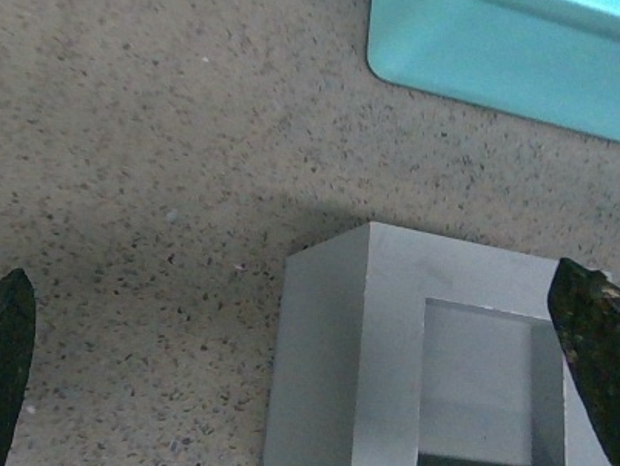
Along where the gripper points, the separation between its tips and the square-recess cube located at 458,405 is 5.4 cm.
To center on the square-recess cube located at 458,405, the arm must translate right.
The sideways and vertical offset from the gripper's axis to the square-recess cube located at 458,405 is 6.4 cm to the right and 9.5 cm down.
